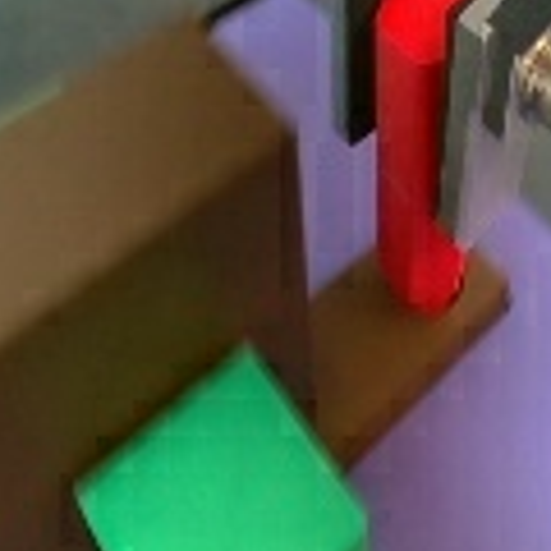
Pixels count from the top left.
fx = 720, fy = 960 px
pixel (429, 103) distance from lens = 5.2 inches
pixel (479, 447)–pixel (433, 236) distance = 1.6 inches
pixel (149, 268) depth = 3.9 inches
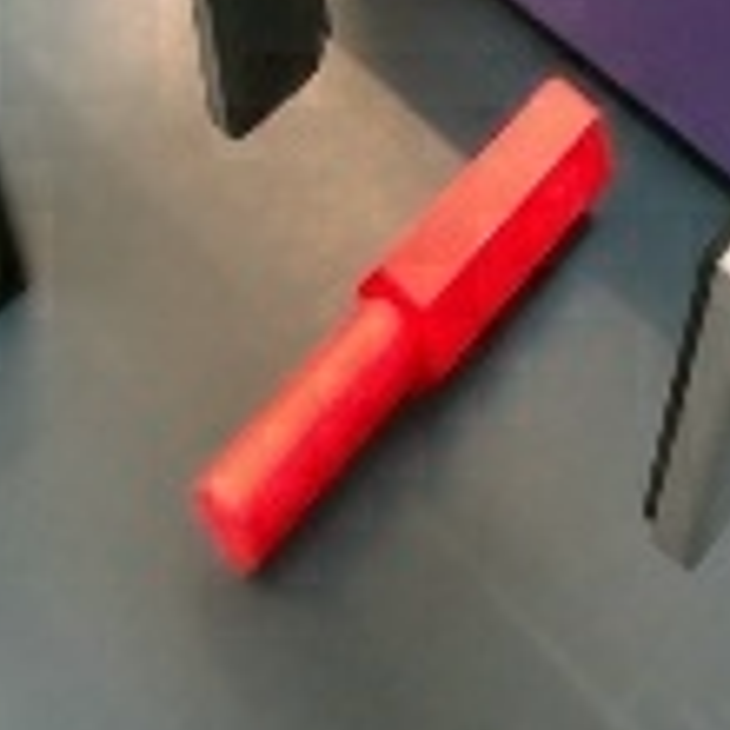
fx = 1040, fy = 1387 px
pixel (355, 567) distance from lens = 7.4 inches
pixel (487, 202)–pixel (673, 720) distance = 3.1 inches
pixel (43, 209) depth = 8.8 inches
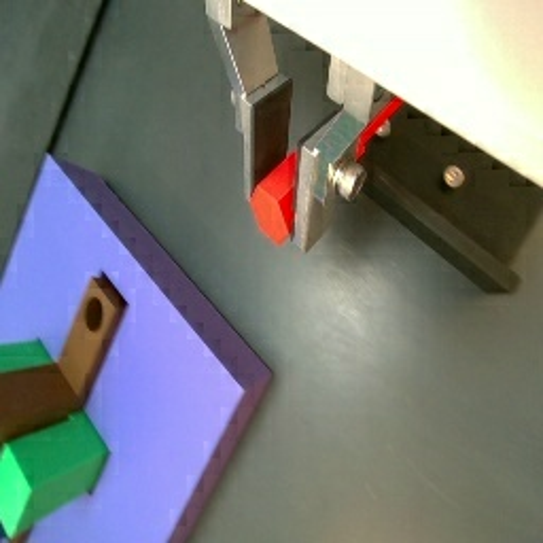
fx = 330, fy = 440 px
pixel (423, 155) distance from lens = 8.4 inches
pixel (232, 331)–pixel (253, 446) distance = 2.7 inches
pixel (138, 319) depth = 9.3 inches
